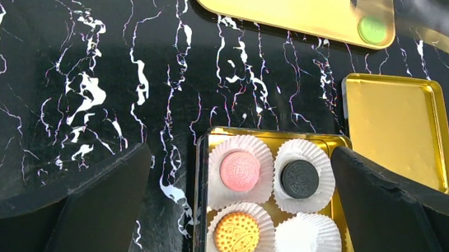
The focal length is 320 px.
[request] Which way in the image, up or down, should the robot move the black cookie at [299, 177] to put it at the orange cookie at [237, 236]?
[reply] down
[request] To get the black cookie at [299, 177] to the horizontal middle of the wrist-camera image, which way does it need to be moved sideways?
[reply] left
[request] Would you say the pink cookie at [240, 166] is narrower than 2 cm? Return a boolean.
[reply] False
[request] Given the pink cookie at [240, 166], is the orange cookie at [237, 236] down or up from it in the picture?
[reply] down
